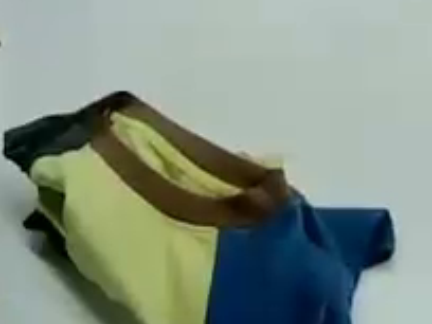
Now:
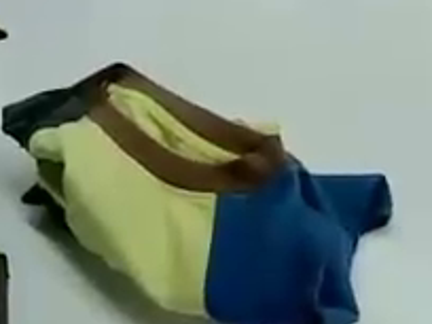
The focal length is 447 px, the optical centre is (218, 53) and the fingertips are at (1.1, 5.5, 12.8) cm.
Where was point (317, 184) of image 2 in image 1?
[319, 218]
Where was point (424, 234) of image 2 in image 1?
[427, 268]
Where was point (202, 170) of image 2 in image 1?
[203, 203]
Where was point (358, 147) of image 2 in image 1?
[360, 176]
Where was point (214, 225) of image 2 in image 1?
[216, 260]
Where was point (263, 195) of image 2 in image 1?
[266, 231]
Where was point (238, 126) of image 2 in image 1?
[241, 159]
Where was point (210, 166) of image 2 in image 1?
[212, 199]
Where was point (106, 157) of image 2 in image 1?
[107, 188]
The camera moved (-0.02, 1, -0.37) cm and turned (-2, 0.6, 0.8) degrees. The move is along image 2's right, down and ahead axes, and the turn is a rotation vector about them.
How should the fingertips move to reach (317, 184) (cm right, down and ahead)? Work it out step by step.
In image 1: (319, 218)
Lens distortion: too large to triangulate
Estimated depth ≈ 24.6 cm
Right of the camera ≈ 5.7 cm
Down from the camera ≈ 7.5 cm
Offset = (right, down, depth) - fingertips = (5.7, 7.5, 24.6) - (1.1, 5.5, 12.8) = (4.6, 2.0, 11.8) cm
Is that point where the fingertips would close? no
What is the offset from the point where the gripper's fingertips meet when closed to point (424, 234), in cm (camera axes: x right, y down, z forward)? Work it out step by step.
In image 1: (427, 268)
Lens distortion: too large to triangulate
Estimated depth ≈ 21.8 cm
Right of the camera ≈ 11.6 cm
Down from the camera ≈ 10.2 cm
Offset = (right, down, depth) - fingertips = (11.6, 10.2, 21.8) - (1.1, 5.5, 12.8) = (10.5, 4.7, 9.0) cm
Is that point where the fingertips would close? no
